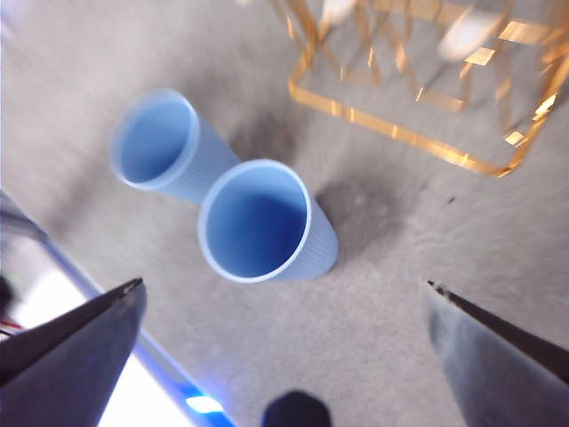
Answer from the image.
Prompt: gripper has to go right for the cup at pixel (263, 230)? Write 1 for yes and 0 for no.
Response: 0

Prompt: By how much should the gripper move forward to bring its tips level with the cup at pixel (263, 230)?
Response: 19.5 centimeters along the approach axis.

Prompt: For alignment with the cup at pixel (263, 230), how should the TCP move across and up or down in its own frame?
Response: The gripper should go 2.3 centimeters to the left and 6.5 centimeters down.

